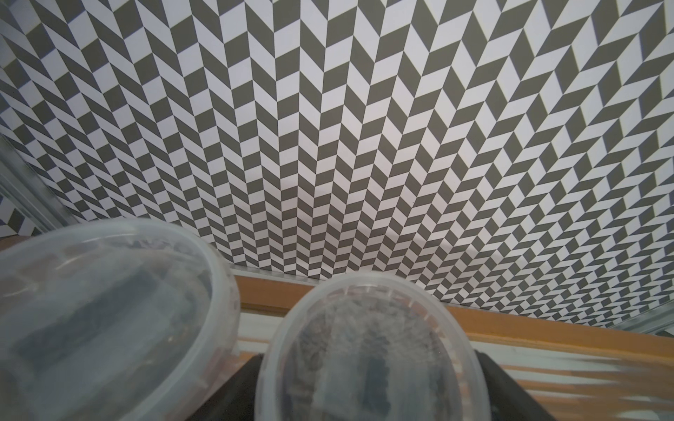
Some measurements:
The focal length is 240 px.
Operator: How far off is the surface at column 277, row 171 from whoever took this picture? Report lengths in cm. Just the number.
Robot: 33.0
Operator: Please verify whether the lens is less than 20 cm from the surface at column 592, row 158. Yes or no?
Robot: no
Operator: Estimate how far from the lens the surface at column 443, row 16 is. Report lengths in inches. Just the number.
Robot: 8.1
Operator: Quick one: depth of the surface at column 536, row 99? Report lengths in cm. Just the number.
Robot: 24.5
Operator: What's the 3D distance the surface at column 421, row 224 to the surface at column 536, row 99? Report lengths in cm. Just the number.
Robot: 19.6
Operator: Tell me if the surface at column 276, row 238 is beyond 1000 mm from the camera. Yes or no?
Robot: no
